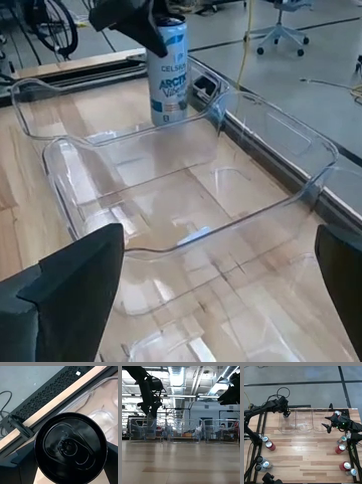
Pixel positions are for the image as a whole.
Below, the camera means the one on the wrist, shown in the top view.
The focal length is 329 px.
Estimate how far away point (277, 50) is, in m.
3.427
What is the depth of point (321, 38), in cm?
370.9
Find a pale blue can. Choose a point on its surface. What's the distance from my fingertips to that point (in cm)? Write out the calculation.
Where the fingertips would meet: pixel (221, 238), depth: about 10.9 cm
Pale blue can: pixel (168, 69), depth: about 45.1 cm
Forward = object depth - fingertip depth = 45.1 - 10.9 = 34.2 cm
Right of the fingertips: about -4.0 cm
Down from the fingertips: about -17.4 cm
Distance = sqrt(forward^2 + right^2 + down^2) = sqrt(34.2^2 + (-4.0)^2 + (-17.4)^2) = 38.6 cm
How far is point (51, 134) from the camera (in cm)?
53.5
